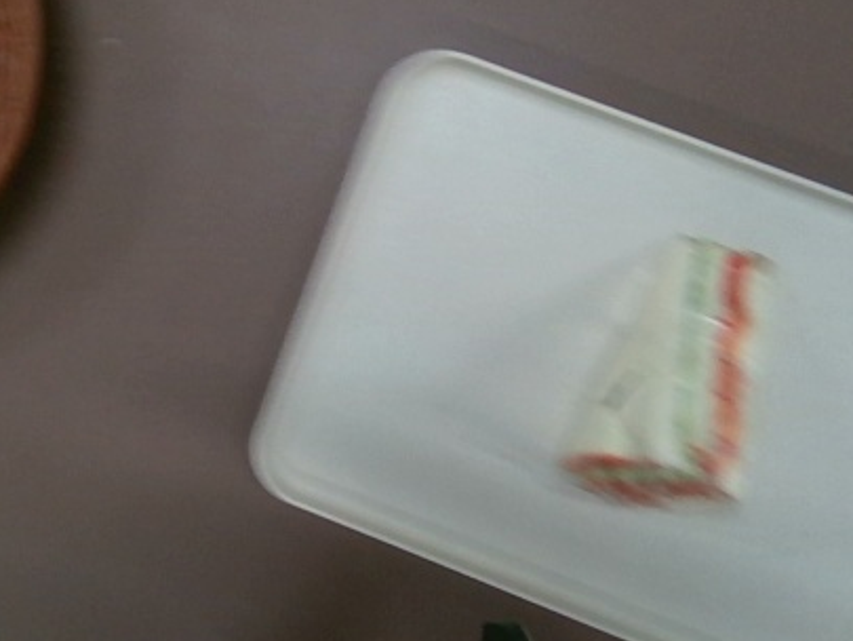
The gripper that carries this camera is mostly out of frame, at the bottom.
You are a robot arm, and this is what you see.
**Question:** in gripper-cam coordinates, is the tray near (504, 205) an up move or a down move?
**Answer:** up

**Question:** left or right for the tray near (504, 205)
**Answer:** right

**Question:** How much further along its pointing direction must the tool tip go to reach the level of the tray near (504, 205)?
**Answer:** 11.7 inches

